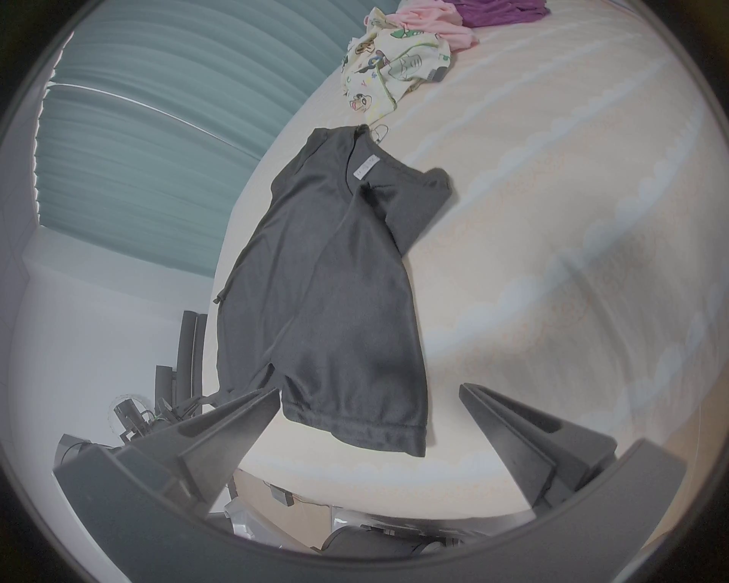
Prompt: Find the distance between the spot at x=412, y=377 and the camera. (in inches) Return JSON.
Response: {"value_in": 4.3}

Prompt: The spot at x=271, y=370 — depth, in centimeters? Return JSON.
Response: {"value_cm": 22.4}

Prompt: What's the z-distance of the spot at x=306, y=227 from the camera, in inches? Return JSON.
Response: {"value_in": 9.8}

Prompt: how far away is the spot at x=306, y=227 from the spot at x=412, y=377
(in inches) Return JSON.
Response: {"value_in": 8.7}

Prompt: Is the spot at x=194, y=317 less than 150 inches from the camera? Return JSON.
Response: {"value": true}

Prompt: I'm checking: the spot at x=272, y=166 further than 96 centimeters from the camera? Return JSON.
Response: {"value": false}

